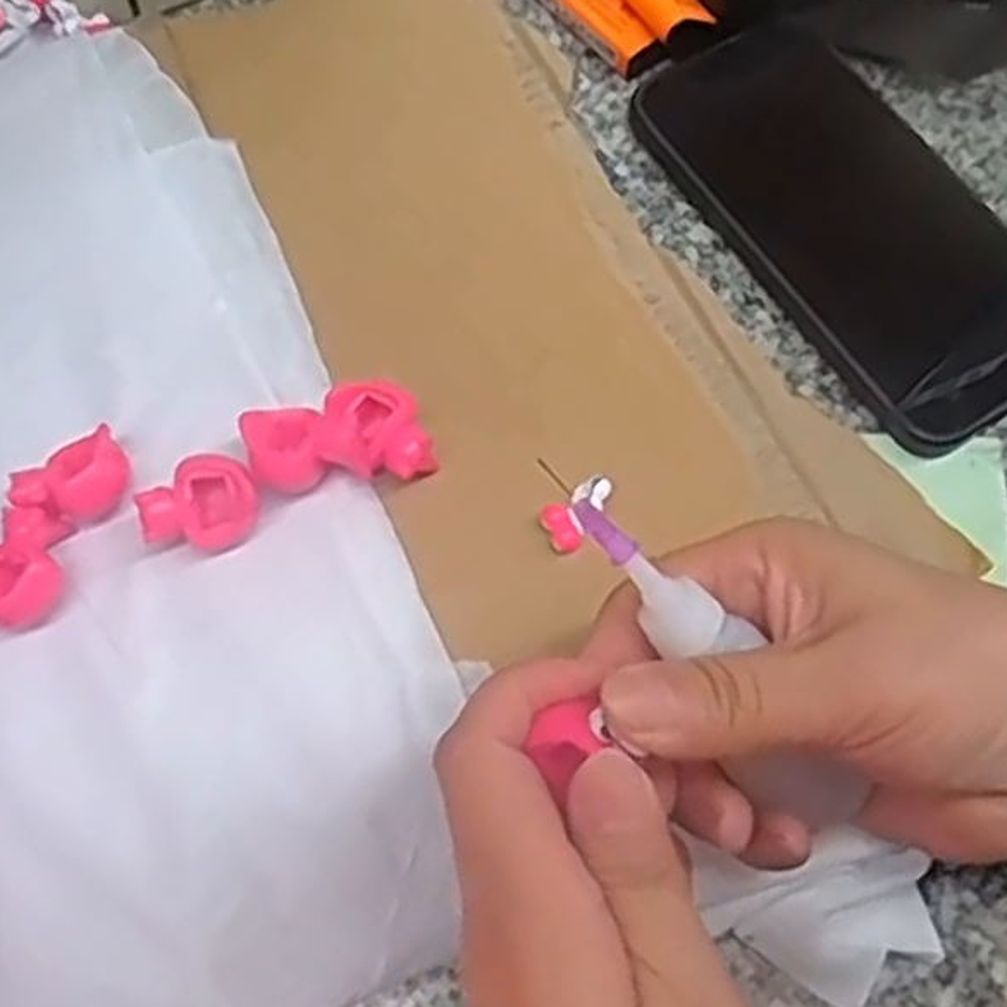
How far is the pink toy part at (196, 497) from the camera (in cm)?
32.2
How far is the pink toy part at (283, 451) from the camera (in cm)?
32.8
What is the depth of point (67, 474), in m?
0.316
